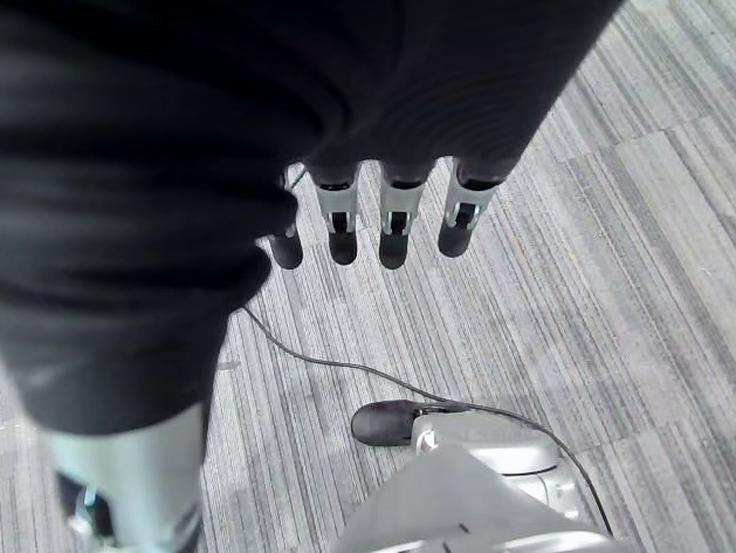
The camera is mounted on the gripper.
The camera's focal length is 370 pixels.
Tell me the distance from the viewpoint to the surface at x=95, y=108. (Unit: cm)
4.2
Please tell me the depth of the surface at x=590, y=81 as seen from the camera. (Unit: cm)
78.1
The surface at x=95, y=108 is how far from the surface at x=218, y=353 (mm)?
57
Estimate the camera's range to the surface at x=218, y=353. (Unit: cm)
8.5
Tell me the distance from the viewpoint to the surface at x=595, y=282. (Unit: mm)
652
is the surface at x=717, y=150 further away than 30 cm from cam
Yes
